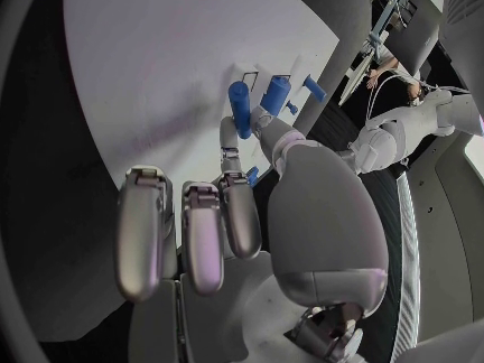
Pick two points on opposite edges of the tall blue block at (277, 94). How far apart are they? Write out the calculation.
Actual size ~ 2.2 cm
Edges: (268, 90), (286, 99)
Apparent size = sqrt((286 - 268)**2 + (99 - 90)**2) = 20 px
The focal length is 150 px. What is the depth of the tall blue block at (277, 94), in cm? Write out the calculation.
Distance from the camera = focal length * actual size / apparent size = 150 * 2.2 / 20 = 16.5 cm
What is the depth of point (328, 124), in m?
1.752
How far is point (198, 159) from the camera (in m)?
0.170
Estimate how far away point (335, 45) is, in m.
0.264
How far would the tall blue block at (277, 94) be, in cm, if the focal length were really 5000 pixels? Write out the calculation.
Distance from the camera = focal length * actual size / apparent size = 5000 * 2.2 / 20 = 550.0 cm
